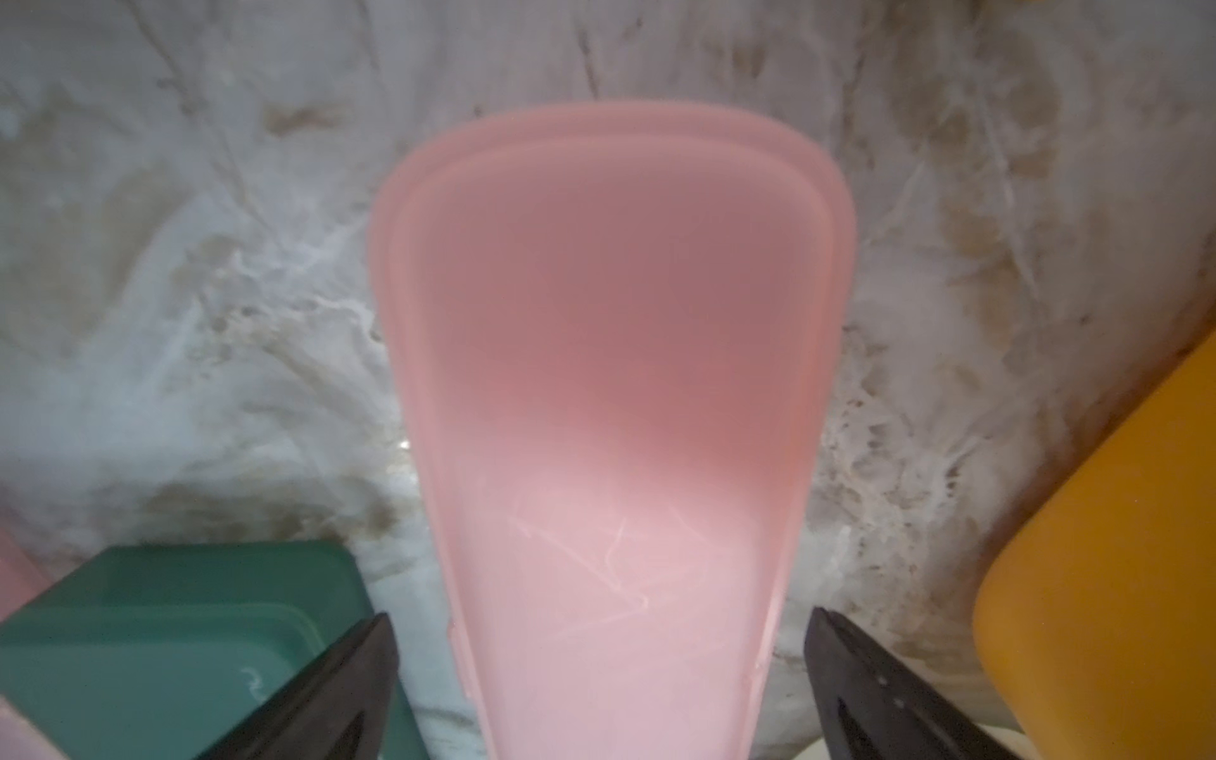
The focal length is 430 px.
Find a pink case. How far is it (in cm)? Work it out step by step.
Location: (639, 520)
Opposite edges: (409, 431), (819, 431)
Apparent size = 819 - 409 = 410 px
Real size ≈ 9.1 cm
Distance from the camera = focal length * real size / apparent size = 430 * 9.1 / 410 = 9.5 cm
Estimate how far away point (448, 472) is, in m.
0.10
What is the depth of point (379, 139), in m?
0.07
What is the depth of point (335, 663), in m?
0.08
